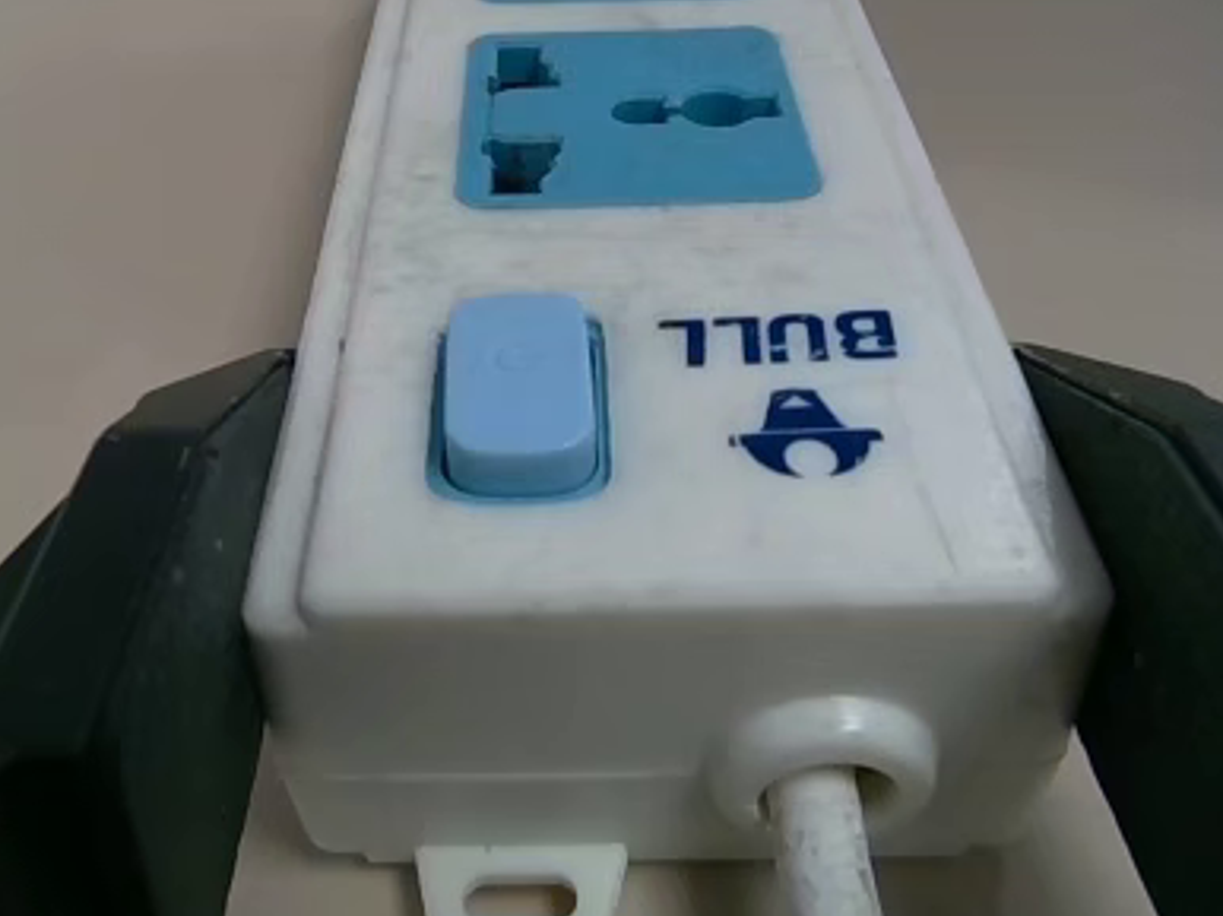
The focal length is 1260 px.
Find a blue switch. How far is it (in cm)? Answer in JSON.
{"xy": [521, 432], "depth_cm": 8.3}
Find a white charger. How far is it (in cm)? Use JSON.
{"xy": [676, 543], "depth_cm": 8.0}
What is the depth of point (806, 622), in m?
0.077
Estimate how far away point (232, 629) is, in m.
0.078
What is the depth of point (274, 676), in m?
0.081
